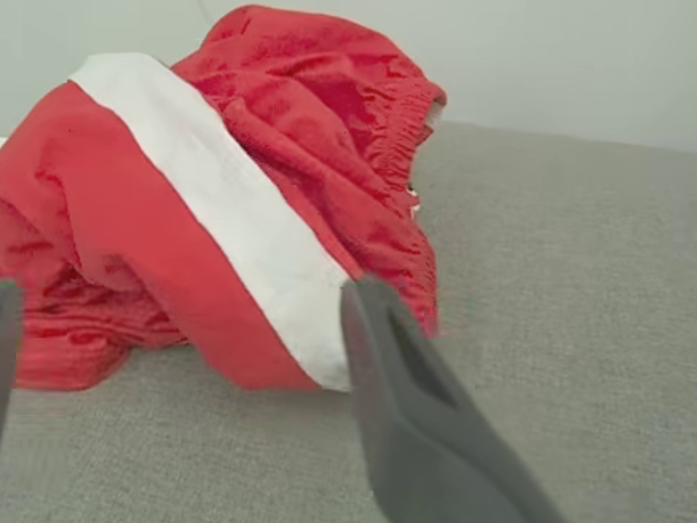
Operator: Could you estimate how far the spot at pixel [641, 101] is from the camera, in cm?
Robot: The camera is 69.1 centimetres from the spot at pixel [641, 101].
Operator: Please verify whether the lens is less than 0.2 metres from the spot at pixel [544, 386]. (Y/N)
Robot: N
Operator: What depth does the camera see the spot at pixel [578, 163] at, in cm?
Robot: Depth: 48.8 centimetres.
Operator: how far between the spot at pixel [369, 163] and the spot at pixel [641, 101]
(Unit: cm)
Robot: About 41.5 centimetres apart.
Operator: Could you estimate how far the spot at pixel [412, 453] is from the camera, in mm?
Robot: 86 millimetres.
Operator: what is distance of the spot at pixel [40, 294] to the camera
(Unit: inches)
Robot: Maybe 11.9 inches.
